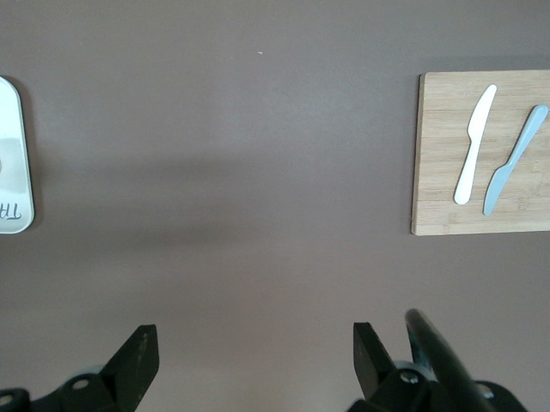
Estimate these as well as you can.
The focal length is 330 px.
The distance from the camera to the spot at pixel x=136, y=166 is 48.1cm.
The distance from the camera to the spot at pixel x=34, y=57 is 44.3cm.
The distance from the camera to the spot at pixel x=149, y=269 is 51.4cm.
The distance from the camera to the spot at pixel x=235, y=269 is 52.0cm.
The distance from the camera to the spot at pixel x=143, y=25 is 44.2cm.
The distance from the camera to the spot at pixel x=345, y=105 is 47.7cm.
